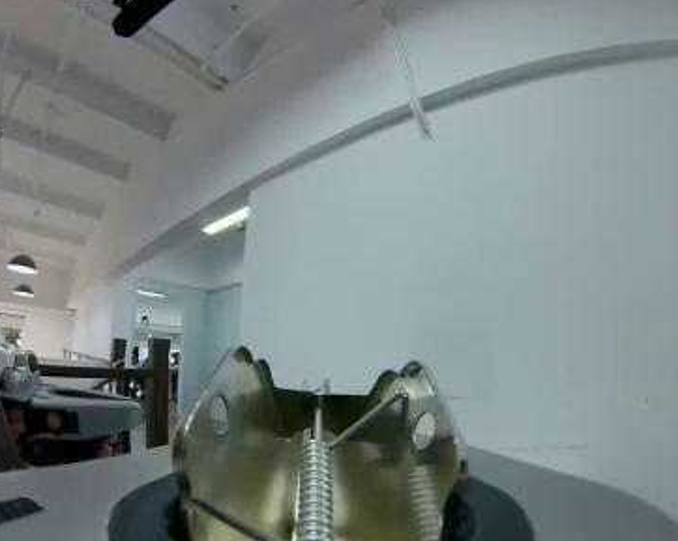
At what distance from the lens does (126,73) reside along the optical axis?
2.133m

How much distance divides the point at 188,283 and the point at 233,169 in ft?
13.161

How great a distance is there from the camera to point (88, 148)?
10.410ft

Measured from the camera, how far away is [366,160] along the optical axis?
120.6 cm

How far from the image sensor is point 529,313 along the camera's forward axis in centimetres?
73.4

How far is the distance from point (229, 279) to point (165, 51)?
12.205 ft

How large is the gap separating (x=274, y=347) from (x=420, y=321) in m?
0.688

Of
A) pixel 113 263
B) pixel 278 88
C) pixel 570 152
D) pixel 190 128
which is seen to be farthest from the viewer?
pixel 113 263

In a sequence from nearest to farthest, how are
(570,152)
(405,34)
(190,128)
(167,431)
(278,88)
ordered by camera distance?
(570,152), (405,34), (278,88), (167,431), (190,128)

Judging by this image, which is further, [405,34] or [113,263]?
[113,263]

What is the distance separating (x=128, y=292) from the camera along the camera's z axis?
4.143 meters

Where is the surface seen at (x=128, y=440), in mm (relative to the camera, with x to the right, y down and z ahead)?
(-1698, 1364, 1690)

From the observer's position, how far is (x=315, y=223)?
128.3cm

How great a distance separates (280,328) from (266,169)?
0.881 meters

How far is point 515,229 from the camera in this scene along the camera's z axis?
81.0 centimetres

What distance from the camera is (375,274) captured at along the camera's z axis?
1050mm

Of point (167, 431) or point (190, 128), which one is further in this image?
point (190, 128)

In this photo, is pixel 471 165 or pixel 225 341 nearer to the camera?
pixel 471 165

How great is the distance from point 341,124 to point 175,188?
1.838m

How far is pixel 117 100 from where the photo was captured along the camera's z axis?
2376 millimetres

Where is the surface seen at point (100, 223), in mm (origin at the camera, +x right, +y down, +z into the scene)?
(-4713, -1006, 4503)

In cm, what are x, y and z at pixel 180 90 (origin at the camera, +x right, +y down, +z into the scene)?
(-164.9, -194.6, 247.8)

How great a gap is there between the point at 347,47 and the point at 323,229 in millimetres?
1125
